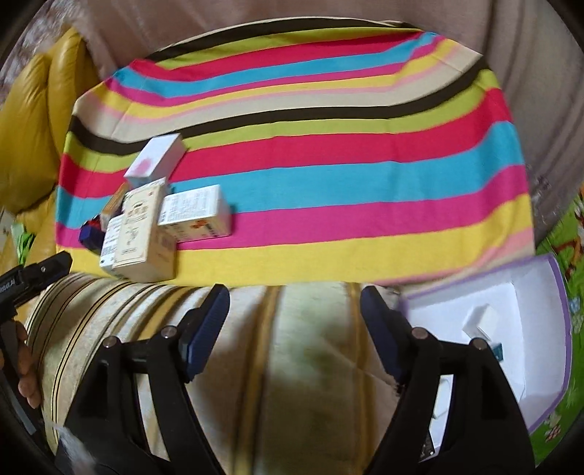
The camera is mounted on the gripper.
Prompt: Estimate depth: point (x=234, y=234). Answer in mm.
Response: 231 mm

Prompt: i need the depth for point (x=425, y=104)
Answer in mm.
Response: 301 mm

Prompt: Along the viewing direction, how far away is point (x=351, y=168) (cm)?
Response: 26.5 cm

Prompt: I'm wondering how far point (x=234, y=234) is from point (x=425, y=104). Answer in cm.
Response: 37.4 cm

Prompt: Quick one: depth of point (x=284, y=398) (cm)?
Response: 9.5 cm

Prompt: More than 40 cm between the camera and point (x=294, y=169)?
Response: no

